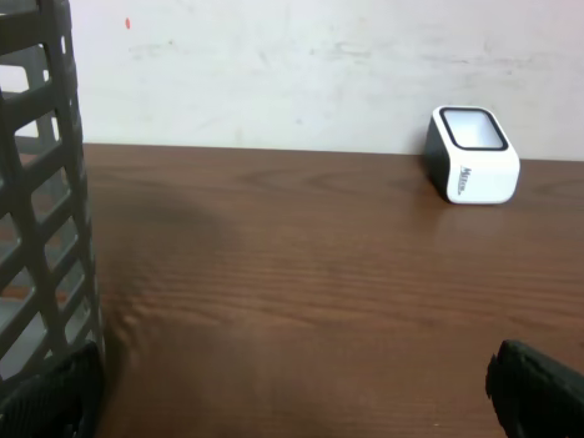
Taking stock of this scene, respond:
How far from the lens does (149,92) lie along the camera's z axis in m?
0.563

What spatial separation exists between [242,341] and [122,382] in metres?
0.086

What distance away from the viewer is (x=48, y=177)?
6.07 inches

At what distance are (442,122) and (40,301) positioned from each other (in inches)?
18.93

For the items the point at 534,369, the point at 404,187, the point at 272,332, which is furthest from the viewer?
the point at 404,187

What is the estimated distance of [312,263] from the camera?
0.386 metres

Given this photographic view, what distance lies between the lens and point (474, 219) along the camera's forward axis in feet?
1.541

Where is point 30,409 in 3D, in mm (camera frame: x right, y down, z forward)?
(-48, 35, 74)

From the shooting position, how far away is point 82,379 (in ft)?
0.293

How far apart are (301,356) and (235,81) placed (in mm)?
400

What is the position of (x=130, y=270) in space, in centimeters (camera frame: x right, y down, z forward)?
(-14.6, 4.6, 36.6)

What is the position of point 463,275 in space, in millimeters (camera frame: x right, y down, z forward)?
(163, 53, 383)

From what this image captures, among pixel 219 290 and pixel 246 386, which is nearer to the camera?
pixel 246 386

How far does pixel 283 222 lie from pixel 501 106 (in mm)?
381

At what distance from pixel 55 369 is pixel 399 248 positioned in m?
0.369

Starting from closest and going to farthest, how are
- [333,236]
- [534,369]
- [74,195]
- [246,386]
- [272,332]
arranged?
[534,369] < [74,195] < [246,386] < [272,332] < [333,236]

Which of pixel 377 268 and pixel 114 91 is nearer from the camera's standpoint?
pixel 377 268

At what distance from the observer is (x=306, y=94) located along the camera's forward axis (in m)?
0.568

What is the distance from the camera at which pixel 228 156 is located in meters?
0.579

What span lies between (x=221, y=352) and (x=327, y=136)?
39.2 centimetres

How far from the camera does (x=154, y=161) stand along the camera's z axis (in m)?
0.555

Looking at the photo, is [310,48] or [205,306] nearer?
[205,306]

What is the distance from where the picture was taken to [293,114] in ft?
1.914
